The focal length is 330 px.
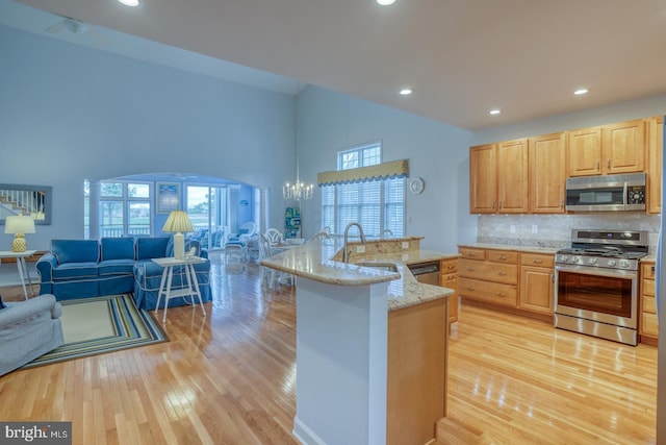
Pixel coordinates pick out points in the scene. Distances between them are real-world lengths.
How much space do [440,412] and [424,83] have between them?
288 centimetres

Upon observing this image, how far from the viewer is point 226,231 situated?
11.3m

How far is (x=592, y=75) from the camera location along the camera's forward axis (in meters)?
3.10

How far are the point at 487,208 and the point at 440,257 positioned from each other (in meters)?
1.71

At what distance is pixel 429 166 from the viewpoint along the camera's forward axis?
6.00 m

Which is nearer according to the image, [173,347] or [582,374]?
[582,374]

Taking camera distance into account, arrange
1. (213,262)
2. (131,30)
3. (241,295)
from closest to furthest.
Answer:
(131,30)
(241,295)
(213,262)

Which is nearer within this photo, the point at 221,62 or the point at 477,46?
the point at 477,46

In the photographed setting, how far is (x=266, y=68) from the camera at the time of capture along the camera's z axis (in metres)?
3.00

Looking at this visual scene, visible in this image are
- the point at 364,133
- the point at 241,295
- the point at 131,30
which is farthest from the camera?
the point at 364,133

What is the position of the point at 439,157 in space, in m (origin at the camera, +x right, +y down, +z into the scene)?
(1.88, -1.14, 5.81)

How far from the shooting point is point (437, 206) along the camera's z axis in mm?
5883

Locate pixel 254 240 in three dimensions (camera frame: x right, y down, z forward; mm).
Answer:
(-2140, 482, 8961)

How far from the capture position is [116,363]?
9.87ft

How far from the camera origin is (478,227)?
5246 millimetres

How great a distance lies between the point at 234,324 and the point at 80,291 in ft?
9.74

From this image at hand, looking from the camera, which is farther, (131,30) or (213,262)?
(213,262)

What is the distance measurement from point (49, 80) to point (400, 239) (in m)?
7.39

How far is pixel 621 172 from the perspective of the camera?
12.1 feet

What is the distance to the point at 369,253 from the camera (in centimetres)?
348

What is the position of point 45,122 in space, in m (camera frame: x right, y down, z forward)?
(-5.55, -1.93, 6.34)

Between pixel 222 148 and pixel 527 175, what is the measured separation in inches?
269

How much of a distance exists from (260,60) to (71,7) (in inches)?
50.6
